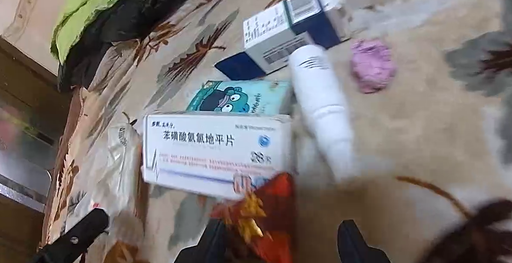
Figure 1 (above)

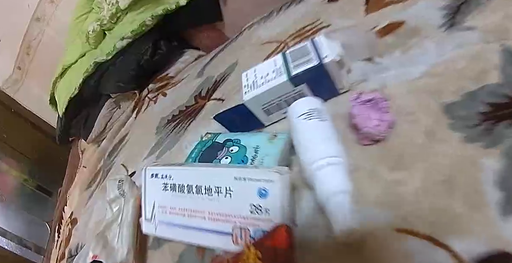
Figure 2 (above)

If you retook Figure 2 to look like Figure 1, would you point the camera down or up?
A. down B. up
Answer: A.
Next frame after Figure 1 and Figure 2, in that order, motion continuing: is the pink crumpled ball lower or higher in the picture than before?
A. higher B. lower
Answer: B.
